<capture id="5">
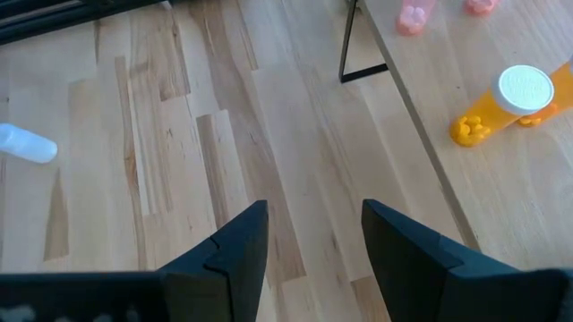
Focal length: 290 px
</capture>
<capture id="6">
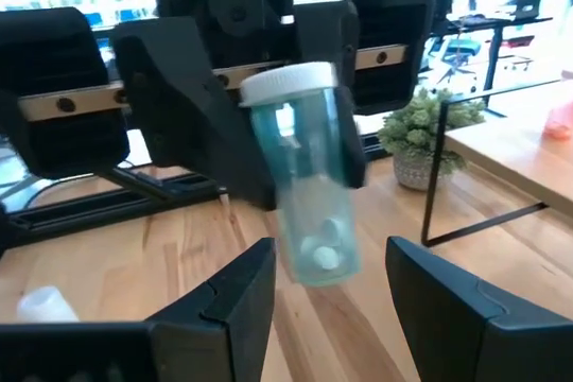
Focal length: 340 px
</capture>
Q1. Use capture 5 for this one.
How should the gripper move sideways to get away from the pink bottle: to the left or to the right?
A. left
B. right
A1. A

